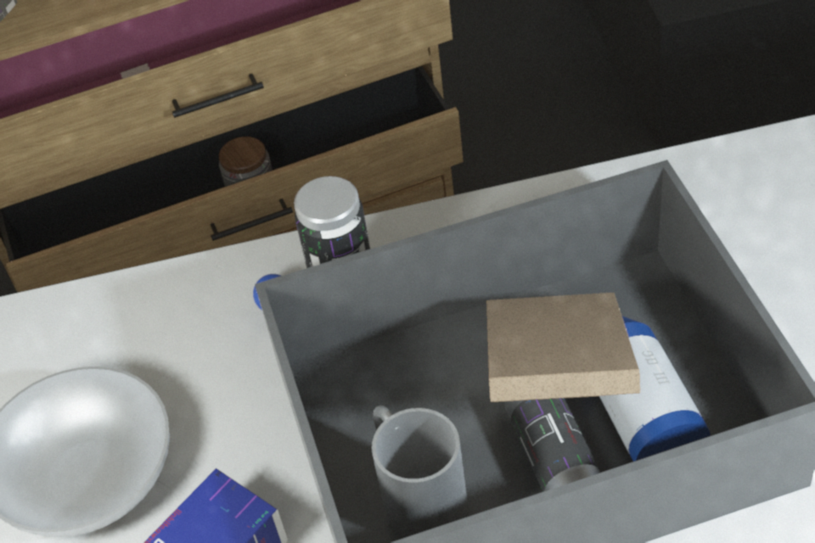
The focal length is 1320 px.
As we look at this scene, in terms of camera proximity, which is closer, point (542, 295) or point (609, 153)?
point (542, 295)

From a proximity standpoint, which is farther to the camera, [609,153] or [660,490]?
[609,153]

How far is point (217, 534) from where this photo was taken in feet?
3.58

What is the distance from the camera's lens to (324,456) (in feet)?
3.92

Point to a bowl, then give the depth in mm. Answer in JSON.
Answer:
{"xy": [79, 450], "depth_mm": 1223}

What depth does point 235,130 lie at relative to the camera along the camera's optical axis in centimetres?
234.4

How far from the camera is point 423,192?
8.377 feet

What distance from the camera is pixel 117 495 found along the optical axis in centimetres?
118.6

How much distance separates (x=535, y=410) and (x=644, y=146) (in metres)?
1.70

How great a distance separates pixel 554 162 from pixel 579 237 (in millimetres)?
1505

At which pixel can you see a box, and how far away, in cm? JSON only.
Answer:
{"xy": [559, 348], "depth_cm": 107.2}

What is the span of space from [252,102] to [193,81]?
111 mm

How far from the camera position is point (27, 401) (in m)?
1.22

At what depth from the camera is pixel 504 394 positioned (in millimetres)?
1026

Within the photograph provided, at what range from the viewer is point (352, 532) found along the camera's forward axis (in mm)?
1139

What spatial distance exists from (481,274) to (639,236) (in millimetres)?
164

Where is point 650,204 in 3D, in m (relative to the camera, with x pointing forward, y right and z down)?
(1.259, 0.232, -0.064)

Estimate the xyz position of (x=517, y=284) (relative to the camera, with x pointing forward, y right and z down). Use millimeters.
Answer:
(1284, 107, 13)

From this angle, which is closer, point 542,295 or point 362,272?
point 362,272
